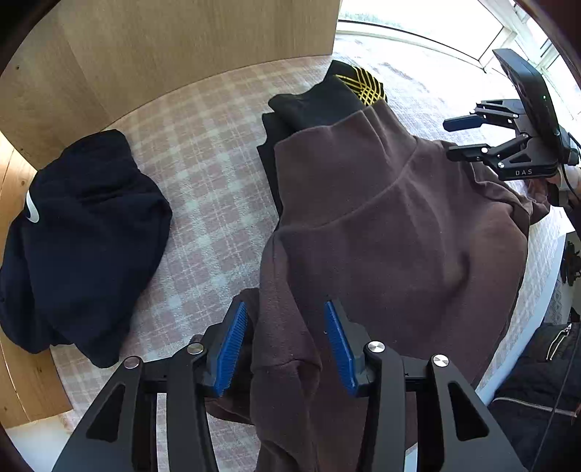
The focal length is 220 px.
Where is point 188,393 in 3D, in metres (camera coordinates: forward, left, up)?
(0.052, 0.031, -0.045)

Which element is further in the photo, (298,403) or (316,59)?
(316,59)

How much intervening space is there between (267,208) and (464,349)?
24.2 centimetres

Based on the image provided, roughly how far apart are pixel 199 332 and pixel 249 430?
0.354ft

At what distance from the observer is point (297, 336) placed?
113 millimetres

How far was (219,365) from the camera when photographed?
0.227 feet

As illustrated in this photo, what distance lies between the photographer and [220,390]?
6.2 centimetres

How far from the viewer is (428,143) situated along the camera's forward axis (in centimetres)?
18.6

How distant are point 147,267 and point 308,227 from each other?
0.466 ft

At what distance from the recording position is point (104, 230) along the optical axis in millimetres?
144

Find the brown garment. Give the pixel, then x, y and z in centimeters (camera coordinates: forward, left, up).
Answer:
(399, 225), at (15.1, -8.4, 1.5)

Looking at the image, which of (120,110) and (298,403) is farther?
(120,110)

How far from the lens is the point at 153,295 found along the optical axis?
17.0 centimetres

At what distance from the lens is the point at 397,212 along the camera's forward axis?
0.499 feet

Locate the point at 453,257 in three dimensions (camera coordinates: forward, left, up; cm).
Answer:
(17.1, -16.0, -1.1)

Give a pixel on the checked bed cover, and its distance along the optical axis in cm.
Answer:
(203,189), 19.4 cm

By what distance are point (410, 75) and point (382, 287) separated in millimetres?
397

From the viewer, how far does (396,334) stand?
0.142m
